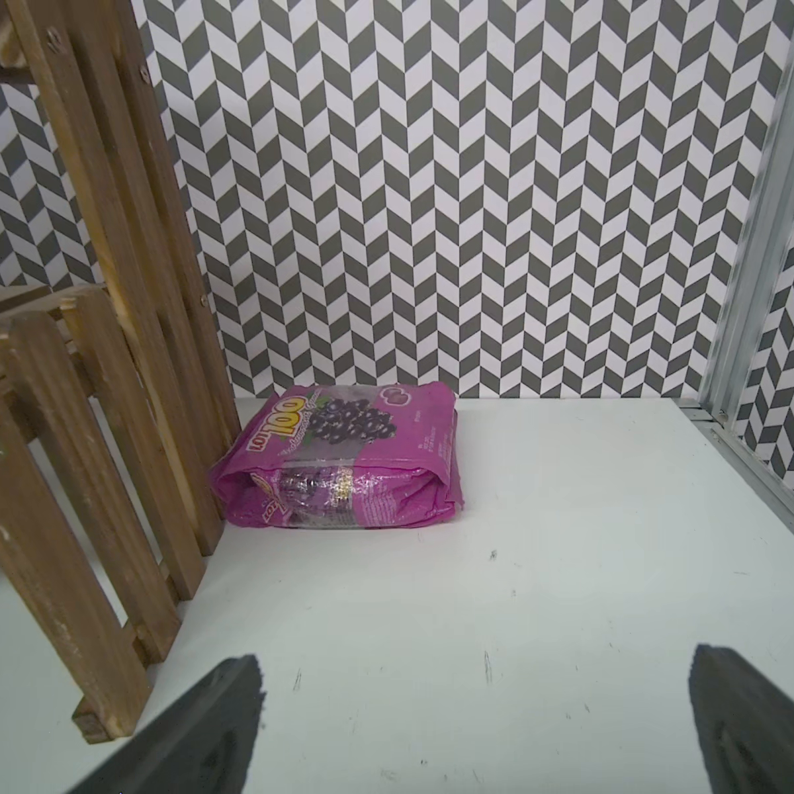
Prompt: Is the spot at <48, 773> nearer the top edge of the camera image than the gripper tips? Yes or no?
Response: No

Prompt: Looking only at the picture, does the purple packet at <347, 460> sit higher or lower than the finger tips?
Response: Higher

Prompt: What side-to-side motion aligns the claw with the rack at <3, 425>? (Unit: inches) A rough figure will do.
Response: 6 in left

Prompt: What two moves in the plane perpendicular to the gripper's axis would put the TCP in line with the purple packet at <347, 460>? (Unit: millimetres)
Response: 71 mm left / 73 mm down

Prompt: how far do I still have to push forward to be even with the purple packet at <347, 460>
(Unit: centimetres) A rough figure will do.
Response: 19 cm

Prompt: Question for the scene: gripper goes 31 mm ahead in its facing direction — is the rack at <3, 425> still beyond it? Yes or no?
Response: Yes

